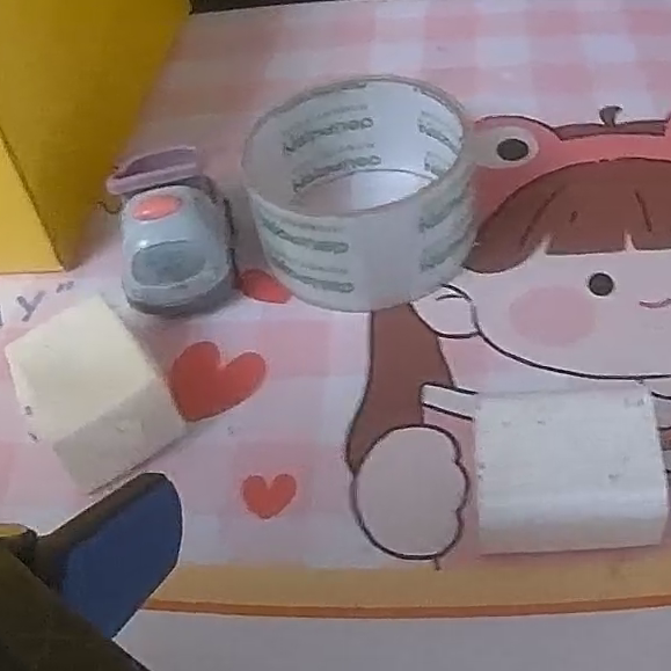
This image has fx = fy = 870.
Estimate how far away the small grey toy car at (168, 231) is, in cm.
31.4
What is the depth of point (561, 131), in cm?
36.6
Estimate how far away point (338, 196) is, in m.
0.35
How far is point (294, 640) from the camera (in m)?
0.22
